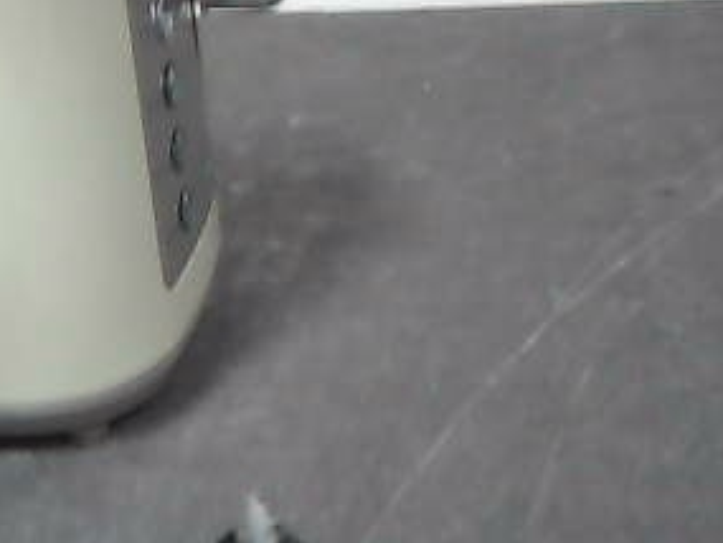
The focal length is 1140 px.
The surface at (186, 518) has a depth from the camera of 326 mm.
Of the surface at (49, 52) and the surface at (673, 186), the one nearer the lens is the surface at (49, 52).
The surface at (716, 366) appears at a camera distance of 393 mm.
The camera sees the surface at (544, 194) at a depth of 513 mm.
Seen from the camera, the surface at (384, 331) lies at a depth of 416 mm.
In camera coordinates, the surface at (539, 318) has a depth of 422 mm.
distance from the surface at (673, 186) to the surface at (716, 366) is roughly 143 mm
